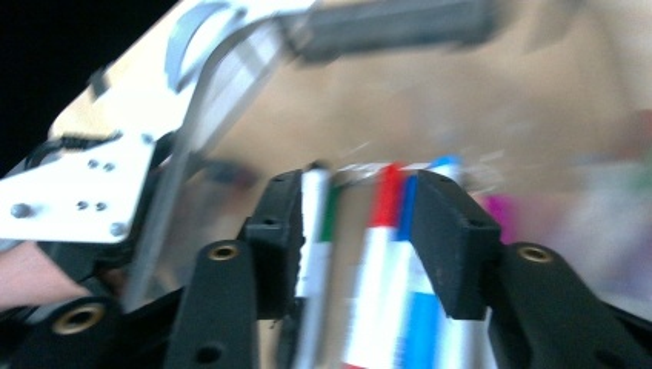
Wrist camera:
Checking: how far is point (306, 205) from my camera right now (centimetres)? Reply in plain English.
Relative to the camera, point (306, 205) sits at a depth of 22 centimeters.

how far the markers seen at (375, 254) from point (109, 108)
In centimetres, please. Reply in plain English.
The estimated distance from point (109, 108) to the markers seen at (375, 254) is 35 centimeters.

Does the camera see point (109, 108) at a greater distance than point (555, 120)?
yes

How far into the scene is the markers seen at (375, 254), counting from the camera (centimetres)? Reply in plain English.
The estimated depth of the markers seen at (375, 254) from the camera is 21 centimeters.

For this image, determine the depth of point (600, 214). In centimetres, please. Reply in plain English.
In this image, the depth of point (600, 214) is roughly 18 centimeters.

